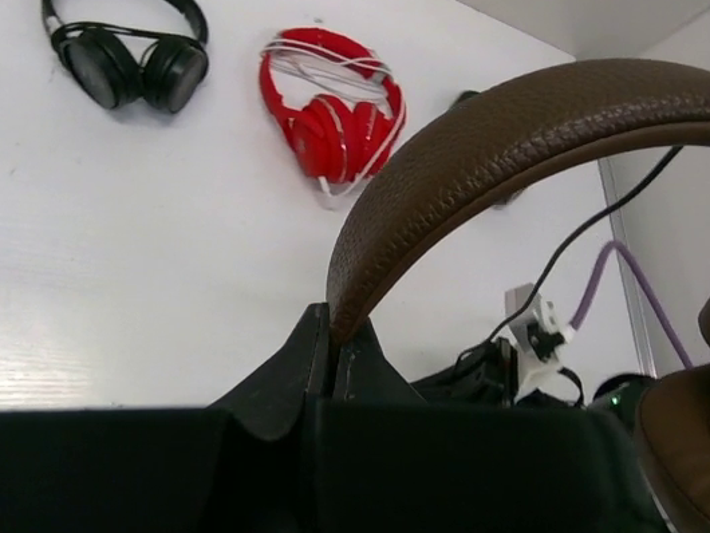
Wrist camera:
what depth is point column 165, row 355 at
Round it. The depth is 45 centimeters.
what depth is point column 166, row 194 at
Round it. The depth is 49 centimeters.
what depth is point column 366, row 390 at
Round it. The depth is 9 centimeters.
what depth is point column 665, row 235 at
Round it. The depth is 85 centimeters.
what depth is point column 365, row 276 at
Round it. The depth is 11 centimeters.
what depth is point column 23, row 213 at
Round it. The depth is 43 centimeters.
